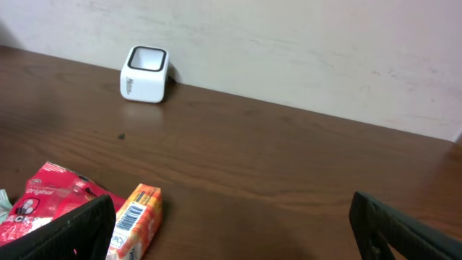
- What's the fingertip-to-target distance if the target is the package at x=140, y=212 (millimeters)? No need to be exact.
= 150
